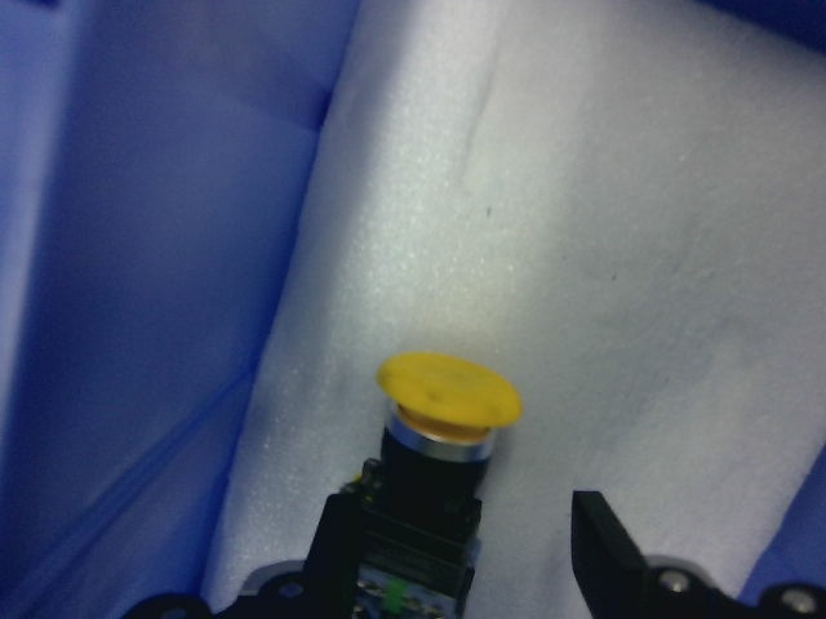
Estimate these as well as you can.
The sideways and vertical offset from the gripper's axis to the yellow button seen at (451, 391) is 0.1 in to the left and 1.4 in up.
